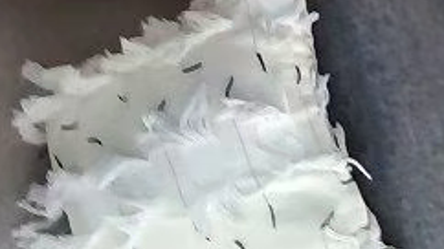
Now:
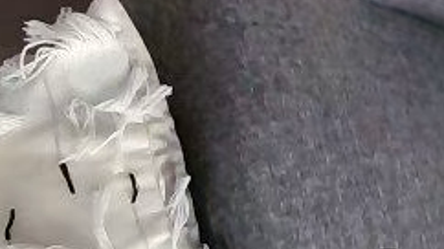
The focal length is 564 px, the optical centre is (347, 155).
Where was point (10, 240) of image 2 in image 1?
[228, 96]
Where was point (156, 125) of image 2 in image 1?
[308, 39]
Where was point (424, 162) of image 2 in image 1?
out of view
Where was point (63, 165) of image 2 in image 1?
[258, 54]
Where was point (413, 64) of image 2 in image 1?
out of view
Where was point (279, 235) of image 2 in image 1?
[388, 118]
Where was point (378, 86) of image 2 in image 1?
out of view
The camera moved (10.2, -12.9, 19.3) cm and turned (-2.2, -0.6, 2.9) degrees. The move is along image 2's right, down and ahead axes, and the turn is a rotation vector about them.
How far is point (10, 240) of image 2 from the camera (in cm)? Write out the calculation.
Match in image 1: (228, 96)
Lens distortion: small
With the camera's turn undone = (228, 96) rotated by (2.2, 0.6, -2.9) degrees = (230, 80)
Parallax in x = 230 - 10 = 220 px
Pixels from centre = 230 - 347 = -117 px
Depth = (focal length * move right - pixels from centre * move ahead) / parallax = (564 * 10.2 - (-117) * 19.3) / 220 = (5752.8 - (-2258.1)) / 220 = 8010.9 / 220 = 36.4 cm
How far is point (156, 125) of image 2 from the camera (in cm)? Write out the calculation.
Match in image 1: (308, 39)
Lens distortion: small
With the camera's turn undone = (308, 39) rotated by (2.2, 0.6, -2.9) degrees = (307, 18)
Parallax in x = 307 - 156 = 151 px
Pixels from centre = 307 - 347 = -40 px
Depth = (focal length * move right - pixels from centre * move ahead) / parallax = (564 * 10.2 - (-40) * 19.3) / 151 = (5752.8 - (-772)) / 151 = 6524.8 / 151 = 43.2 cm
